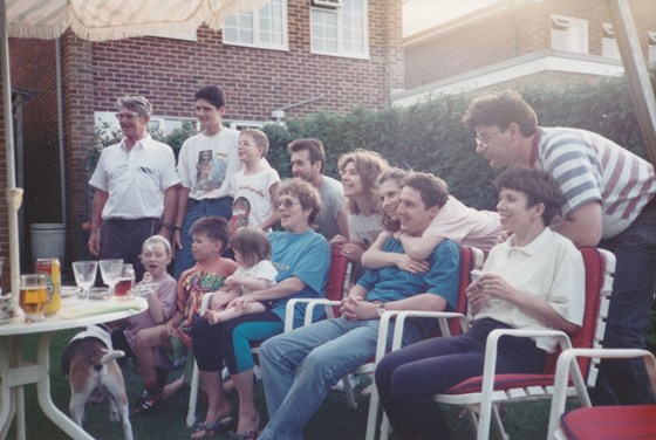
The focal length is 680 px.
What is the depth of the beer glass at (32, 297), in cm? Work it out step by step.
Edge pixels: (35, 273), (34, 321)
Physical size ≈ 18.9 cm
Size in the image = sqrt((35 - 34)^2 + (321 - 273)^2) = 48 px
Distance = focal length * physical size / size in the image = 680 * 18.9 / 48 = 267.7 cm
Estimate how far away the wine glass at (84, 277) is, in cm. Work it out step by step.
Edge pixels: (84, 260), (85, 298)
Physical size ≈ 17.4 cm
Size in the image = sqrt((85 - 84)^2 + (298 - 260)^2) = 38 px
Distance = focal length * physical size / size in the image = 680 * 17.4 / 38 = 311.4 cm
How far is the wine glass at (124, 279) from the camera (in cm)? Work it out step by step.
Edge pixels: (132, 265), (119, 298)
Physical size ≈ 17.0 cm
Size in the image = sqrt((132 - 119)^2 + (298 - 265)^2) = 35 px
Distance = focal length * physical size / size in the image = 680 * 17.0 / 35 = 330.3 cm
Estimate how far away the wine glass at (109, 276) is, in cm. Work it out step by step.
Edge pixels: (111, 258), (111, 293)
Physical size ≈ 16.1 cm
Size in the image = 293 - 258 = 35 px
Distance = focal length * physical size / size in the image = 680 * 16.1 / 35 = 312.8 cm
